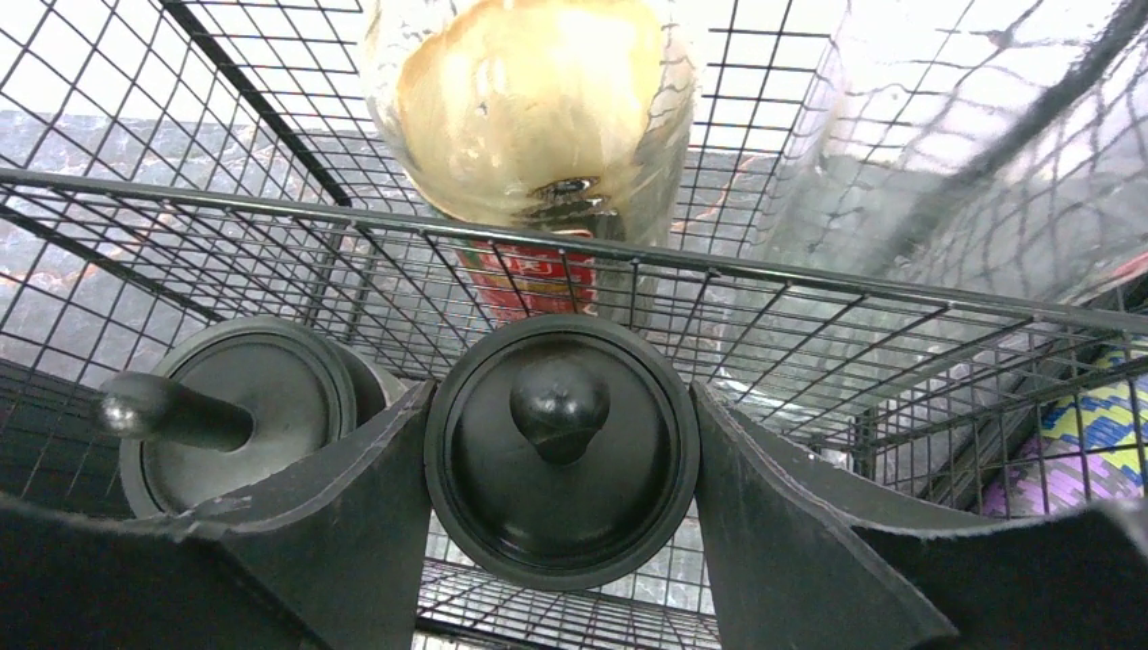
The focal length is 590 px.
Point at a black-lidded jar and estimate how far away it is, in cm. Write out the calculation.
Position in the image: (558, 454)
Edge pixels: (551, 588), (572, 315)
Apparent size = √((572 - 551)² + (588 - 315)²) = 274 px
Physical size ≈ 5.6 cm
Depth = focal length · physical size / apparent size = 590 · 5.6 / 274 = 12.1 cm
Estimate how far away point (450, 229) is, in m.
0.113
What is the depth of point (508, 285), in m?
0.138
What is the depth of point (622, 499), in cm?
12.0
